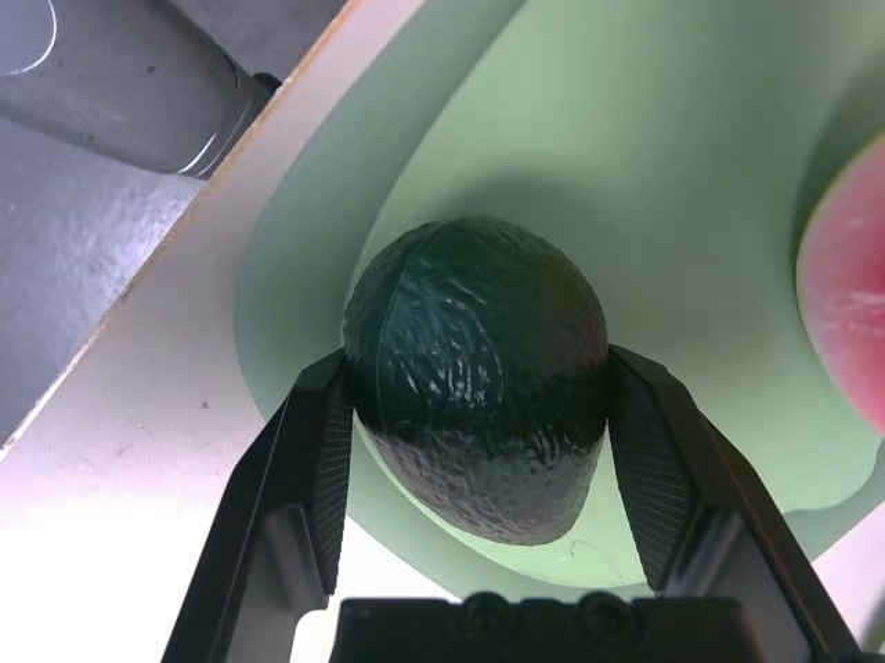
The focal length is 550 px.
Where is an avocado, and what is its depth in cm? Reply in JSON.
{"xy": [477, 346], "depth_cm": 9.8}
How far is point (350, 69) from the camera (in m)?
0.137
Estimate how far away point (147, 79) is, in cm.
27.1
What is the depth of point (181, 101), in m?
0.290
